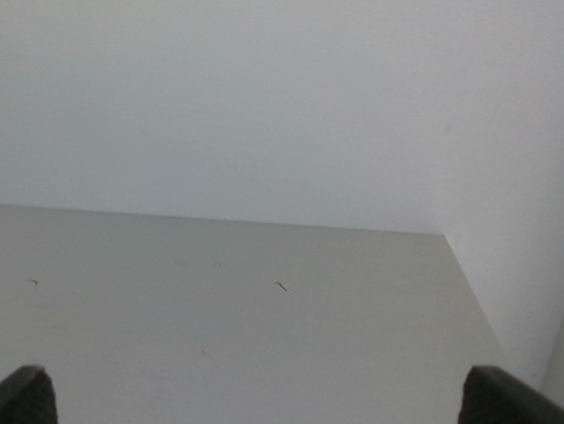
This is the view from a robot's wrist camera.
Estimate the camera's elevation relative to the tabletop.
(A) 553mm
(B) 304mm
(B) 304mm
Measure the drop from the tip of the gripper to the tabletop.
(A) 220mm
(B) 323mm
(A) 220mm
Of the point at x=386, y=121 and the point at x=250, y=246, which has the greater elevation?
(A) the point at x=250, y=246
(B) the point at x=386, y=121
(B) the point at x=386, y=121
